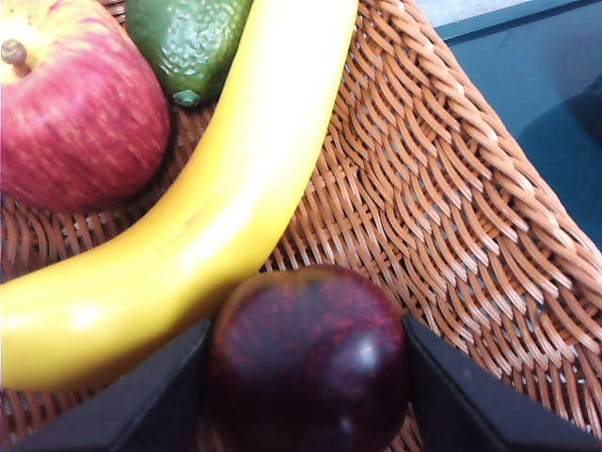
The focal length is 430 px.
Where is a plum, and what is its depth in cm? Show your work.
Location: (309, 362)
Opposite edges: (209, 358), (408, 358)
Size in pixels = 408 − 209 = 199 px
True size ≈ 4.9 cm
Depth = focal length × true size / size in pixels = 430 × 4.9 / 199 = 10.6 cm
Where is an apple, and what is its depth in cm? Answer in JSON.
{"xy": [80, 107], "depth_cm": 12.9}
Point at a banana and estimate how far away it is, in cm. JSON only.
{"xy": [202, 217], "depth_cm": 13.7}
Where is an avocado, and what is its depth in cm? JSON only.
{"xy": [189, 42], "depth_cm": 16.3}
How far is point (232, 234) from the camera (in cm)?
13.8
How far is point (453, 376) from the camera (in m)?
0.087
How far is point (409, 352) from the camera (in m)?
0.107
